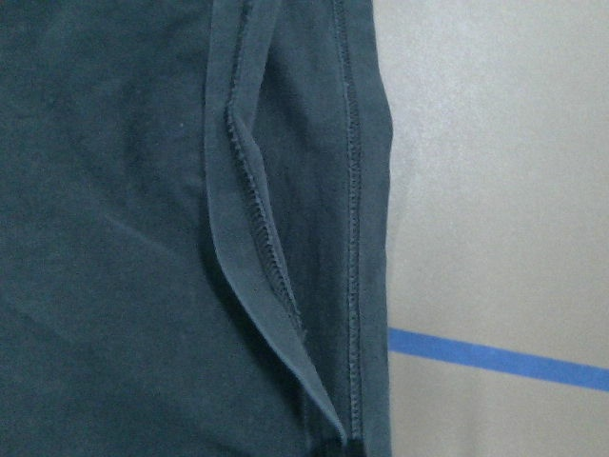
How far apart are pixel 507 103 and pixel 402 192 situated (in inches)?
2.90

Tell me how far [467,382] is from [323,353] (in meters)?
0.066

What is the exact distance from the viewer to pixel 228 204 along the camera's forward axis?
0.619 ft

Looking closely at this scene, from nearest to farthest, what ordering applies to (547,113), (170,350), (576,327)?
(170,350), (576,327), (547,113)

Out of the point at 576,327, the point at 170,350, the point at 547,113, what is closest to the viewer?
the point at 170,350

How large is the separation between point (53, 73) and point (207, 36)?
0.069 m

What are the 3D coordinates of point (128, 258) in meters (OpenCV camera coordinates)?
(-0.074, 0.013, 0.184)

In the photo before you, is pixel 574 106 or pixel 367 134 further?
pixel 574 106

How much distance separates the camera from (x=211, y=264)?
0.186 meters

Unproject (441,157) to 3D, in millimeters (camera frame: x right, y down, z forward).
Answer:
(65, -33, 211)

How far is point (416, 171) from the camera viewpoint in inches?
8.19

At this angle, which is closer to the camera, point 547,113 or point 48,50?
point 48,50

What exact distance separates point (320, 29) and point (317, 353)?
14.9 cm

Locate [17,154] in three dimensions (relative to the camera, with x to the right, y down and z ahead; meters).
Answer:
(-0.121, -0.030, 0.184)

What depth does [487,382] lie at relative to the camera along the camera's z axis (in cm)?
19.0

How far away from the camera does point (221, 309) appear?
0.604ft

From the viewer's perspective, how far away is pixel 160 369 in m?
0.177

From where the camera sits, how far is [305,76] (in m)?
0.202

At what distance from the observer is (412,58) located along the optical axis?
22.0 centimetres

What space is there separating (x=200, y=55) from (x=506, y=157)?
15.3 cm

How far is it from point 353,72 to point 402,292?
4.09 inches

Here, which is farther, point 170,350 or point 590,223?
point 590,223

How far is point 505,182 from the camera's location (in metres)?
0.211
